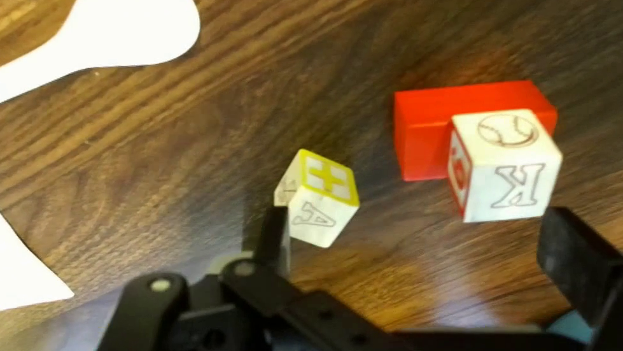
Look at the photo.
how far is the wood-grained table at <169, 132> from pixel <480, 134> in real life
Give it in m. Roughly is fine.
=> 0.14
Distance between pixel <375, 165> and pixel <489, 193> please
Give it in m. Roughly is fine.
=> 0.08
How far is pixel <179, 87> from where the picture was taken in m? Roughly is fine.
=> 0.20
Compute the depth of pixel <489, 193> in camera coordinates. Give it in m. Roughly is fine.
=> 0.16
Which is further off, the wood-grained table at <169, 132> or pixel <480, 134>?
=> wood-grained table at <169, 132>
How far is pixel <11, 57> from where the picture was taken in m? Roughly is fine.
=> 0.19
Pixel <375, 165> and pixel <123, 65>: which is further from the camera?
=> pixel <375, 165>
